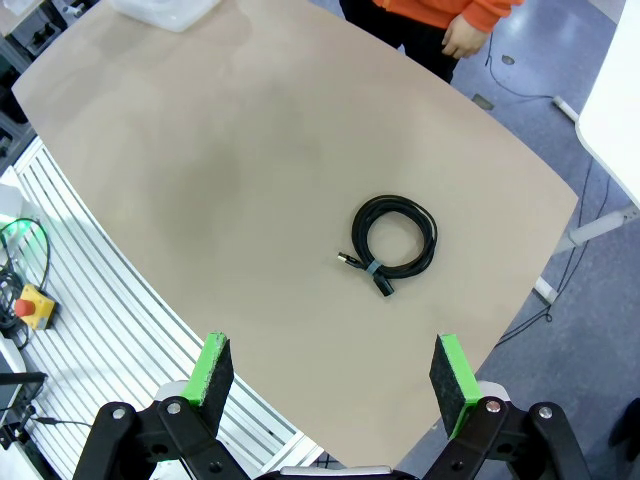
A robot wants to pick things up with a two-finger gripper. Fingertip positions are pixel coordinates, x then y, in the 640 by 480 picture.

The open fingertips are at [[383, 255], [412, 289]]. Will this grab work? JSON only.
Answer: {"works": true}

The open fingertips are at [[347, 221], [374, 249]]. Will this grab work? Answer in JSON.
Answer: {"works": true}

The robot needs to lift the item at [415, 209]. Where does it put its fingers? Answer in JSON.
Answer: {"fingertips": [[349, 213], [375, 231]]}

